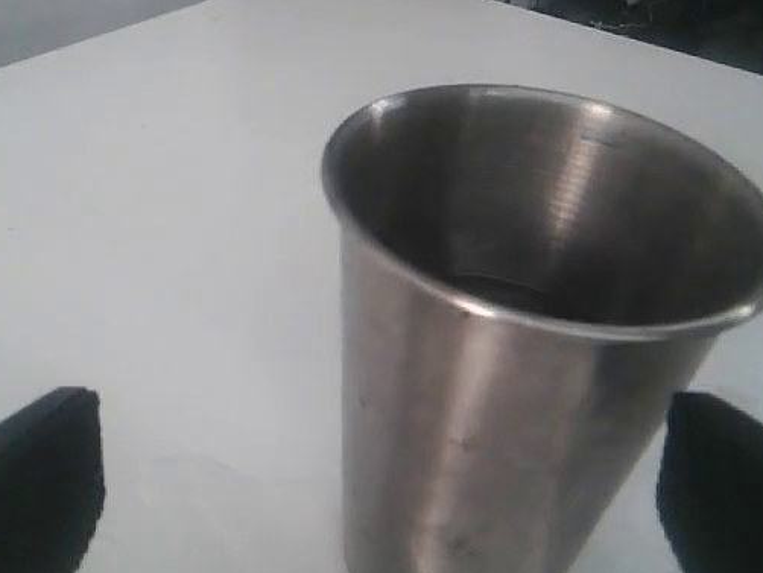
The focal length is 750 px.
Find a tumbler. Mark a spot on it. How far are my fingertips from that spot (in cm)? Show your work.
Where the fingertips would meet: pixel (380, 430), depth: about 12.0 cm
Tumbler: pixel (540, 357), depth: about 11.5 cm
Forward = object depth - fingertip depth = 11.5 - 12.0 = -0.5 cm
Right of the fingertips: about 2.4 cm
Down from the fingertips: about -1.2 cm
Distance = sqrt(forward^2 + right^2 + down^2) = sqrt((-0.5)^2 + 2.4^2 + (-1.2)^2) = 2.7 cm
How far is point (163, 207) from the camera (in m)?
0.34
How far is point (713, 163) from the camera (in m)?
0.16
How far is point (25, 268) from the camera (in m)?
0.29
